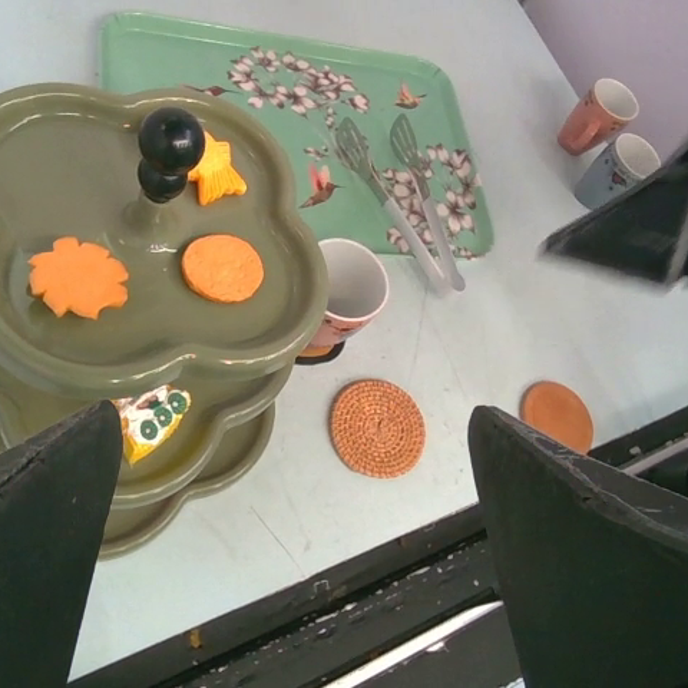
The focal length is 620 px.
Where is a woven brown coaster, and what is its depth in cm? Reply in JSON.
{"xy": [376, 412], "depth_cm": 60.9}
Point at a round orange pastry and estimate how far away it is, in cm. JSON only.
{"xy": [220, 264], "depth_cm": 32.6}
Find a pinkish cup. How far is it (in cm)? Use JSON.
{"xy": [359, 287], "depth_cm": 55.8}
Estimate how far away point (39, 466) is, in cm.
10.3
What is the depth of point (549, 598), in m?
0.10
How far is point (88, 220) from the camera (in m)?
0.31
